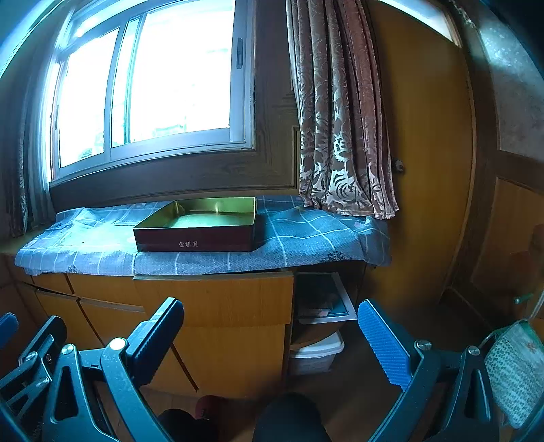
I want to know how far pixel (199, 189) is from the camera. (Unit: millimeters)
Pixel (199, 189) sits about 770 millimeters away.

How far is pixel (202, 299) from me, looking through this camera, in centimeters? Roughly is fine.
It's about 38 centimeters away.

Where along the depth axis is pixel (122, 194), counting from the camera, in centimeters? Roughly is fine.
Roughly 74 centimeters from the viewpoint.

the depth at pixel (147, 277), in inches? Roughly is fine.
Maybe 14 inches.

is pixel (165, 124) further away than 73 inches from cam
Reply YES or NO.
NO.

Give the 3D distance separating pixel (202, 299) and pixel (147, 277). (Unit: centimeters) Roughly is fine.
~12 centimeters

